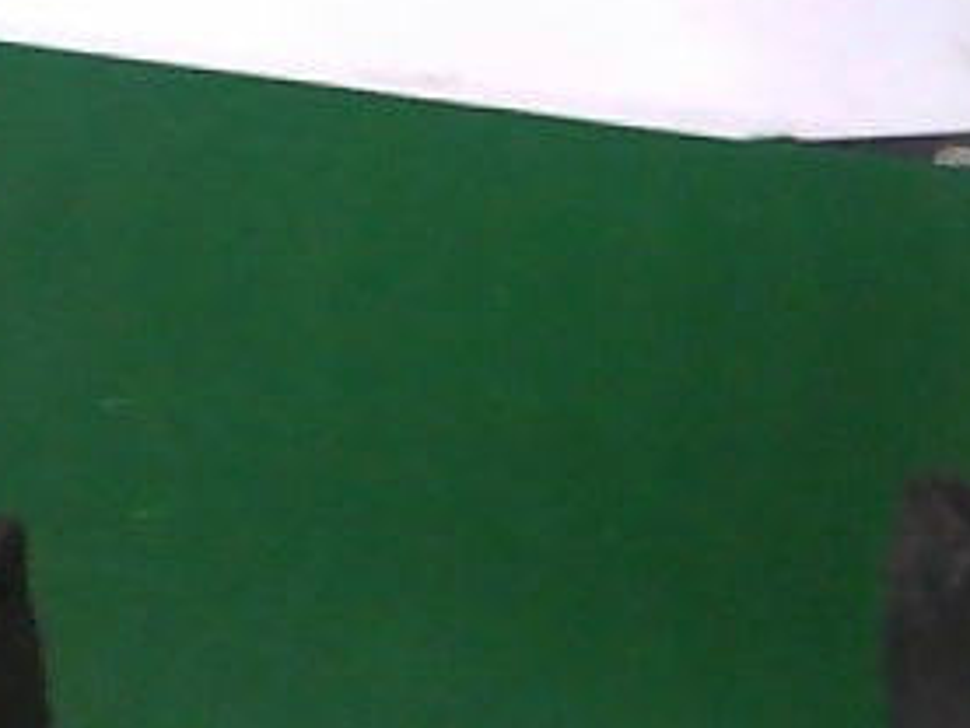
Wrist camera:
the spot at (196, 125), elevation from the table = 0.070 m
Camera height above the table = 0.326 m
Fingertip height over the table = 0.216 m
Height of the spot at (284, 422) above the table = 0.069 m
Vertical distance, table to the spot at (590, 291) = 0.069 m
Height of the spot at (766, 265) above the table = 0.069 m
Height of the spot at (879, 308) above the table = 0.069 m
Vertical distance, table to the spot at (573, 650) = 0.069 m
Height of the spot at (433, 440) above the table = 0.069 m
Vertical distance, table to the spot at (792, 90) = 0.000 m
